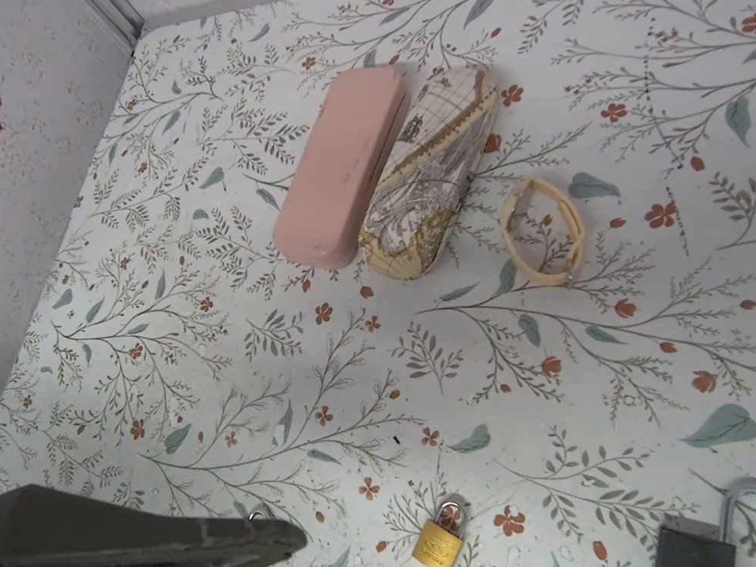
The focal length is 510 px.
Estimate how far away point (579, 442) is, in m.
0.31
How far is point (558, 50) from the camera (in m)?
0.39
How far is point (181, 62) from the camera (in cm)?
62.4
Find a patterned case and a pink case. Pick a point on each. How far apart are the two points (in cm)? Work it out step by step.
Patterned case: pixel (449, 117), depth ≈ 37.3 cm
Pink case: pixel (352, 136), depth ≈ 41.7 cm
Difference across the image ≈ 6.7 cm
Depth difference = 41.7 − 37.3 = 4.4 cm
Total distance = √(difference across the image² + depth difference²) = √(6.7² + 4.4²) = 8.0 cm
